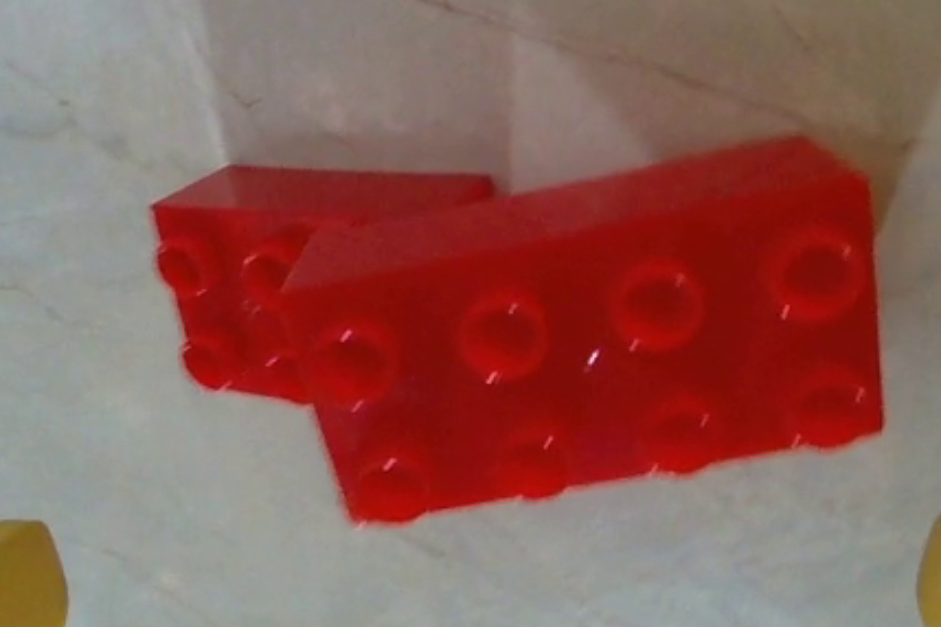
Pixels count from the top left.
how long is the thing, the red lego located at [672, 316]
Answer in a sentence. From one end to the other, the red lego located at [672, 316] is roughly 0.060 metres.
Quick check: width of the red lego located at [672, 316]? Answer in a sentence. The true width of the red lego located at [672, 316] is 0.034 metres.
